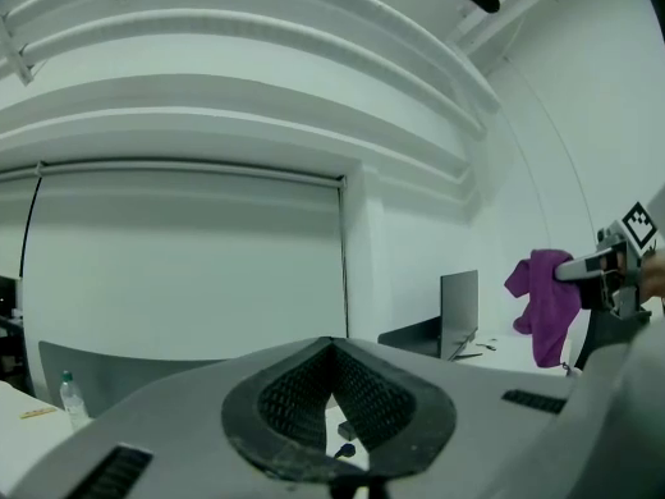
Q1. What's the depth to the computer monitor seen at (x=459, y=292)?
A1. 73.6 centimeters

